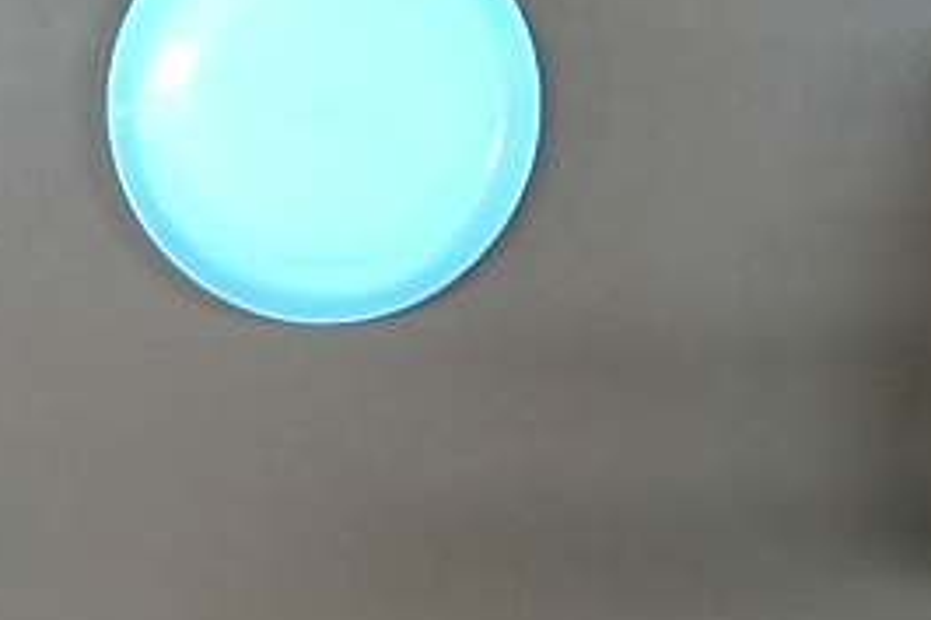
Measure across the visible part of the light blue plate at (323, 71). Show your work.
Real size ≈ 18.6 cm
Opposite edges: (110, 106), (540, 106)
Size in the image = 540 - 110 = 430 px
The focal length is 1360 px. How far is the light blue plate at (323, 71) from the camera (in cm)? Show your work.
Depth = focal length × real size / size in the image = 1360 × 18.6 / 430 = 58.8 cm
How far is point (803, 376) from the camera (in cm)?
62.1
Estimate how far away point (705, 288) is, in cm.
61.5
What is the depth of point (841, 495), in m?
0.628
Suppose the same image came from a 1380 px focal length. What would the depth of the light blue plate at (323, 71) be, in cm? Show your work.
Depth = focal length × real size / size in the image = 1380 × 18.6 / 430 = 59.7 cm
